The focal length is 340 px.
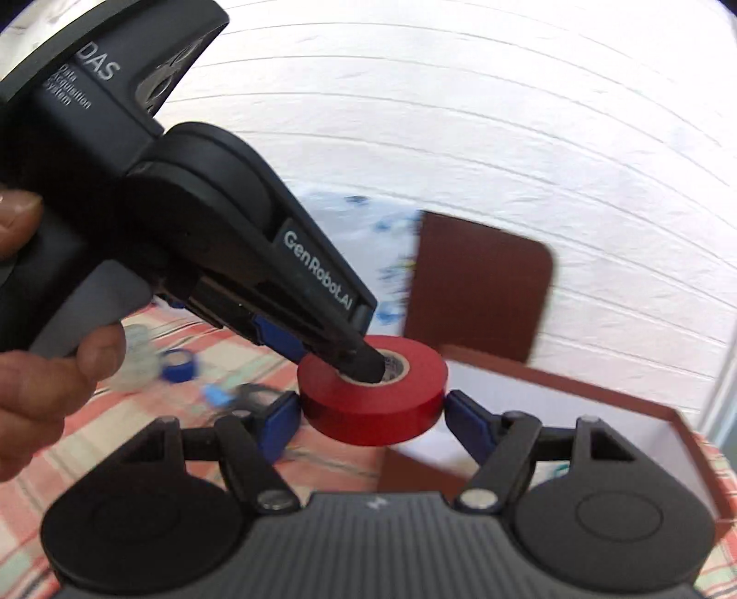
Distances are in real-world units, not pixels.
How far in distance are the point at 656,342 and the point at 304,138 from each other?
2.210 feet

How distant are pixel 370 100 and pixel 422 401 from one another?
483mm

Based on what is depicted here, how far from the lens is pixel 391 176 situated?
46.7cm

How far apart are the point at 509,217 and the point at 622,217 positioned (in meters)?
0.19

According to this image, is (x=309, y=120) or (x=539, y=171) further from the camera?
(x=309, y=120)

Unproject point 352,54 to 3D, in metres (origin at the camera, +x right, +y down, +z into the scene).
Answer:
(-0.040, -0.419, 0.425)

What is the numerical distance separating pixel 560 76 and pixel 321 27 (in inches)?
15.65

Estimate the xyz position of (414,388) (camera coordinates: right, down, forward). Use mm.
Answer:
(14, 26, 126)

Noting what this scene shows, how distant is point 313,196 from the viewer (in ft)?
1.56

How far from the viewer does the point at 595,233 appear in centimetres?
42.9

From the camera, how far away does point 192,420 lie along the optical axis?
11.77 inches

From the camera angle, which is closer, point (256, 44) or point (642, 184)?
point (642, 184)

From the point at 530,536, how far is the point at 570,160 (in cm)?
52.4

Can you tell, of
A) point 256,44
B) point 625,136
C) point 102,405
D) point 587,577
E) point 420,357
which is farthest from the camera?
point 256,44

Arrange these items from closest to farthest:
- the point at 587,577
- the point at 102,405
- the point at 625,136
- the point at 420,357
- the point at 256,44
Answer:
the point at 587,577 → the point at 420,357 → the point at 102,405 → the point at 625,136 → the point at 256,44

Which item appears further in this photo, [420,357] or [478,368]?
[478,368]

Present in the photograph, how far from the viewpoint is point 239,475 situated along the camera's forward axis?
6.2 cm

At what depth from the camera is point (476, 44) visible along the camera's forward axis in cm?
38.7

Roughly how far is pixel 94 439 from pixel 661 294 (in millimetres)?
778

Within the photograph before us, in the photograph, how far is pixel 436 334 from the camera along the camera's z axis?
0.49 metres

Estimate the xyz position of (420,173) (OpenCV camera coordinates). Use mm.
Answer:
(63, -208, 459)

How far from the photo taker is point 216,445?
0.262 ft

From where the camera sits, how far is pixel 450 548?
0.04 m
